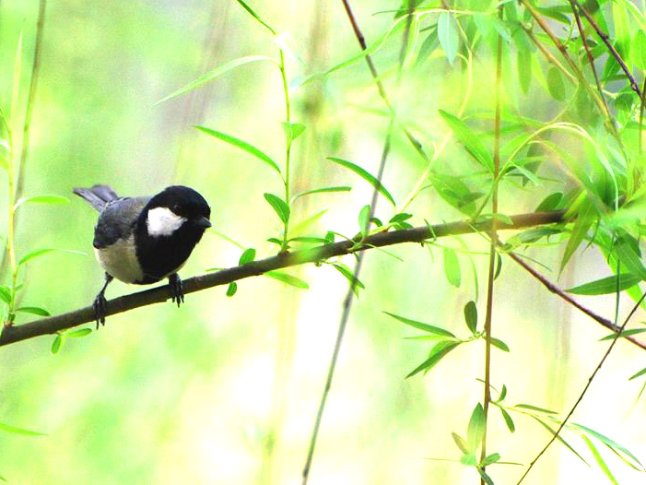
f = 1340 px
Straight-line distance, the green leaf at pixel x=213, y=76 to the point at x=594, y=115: 0.217 m.
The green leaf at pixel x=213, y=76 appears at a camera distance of 0.682 m.
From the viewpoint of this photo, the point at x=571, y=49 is 0.753 m away.
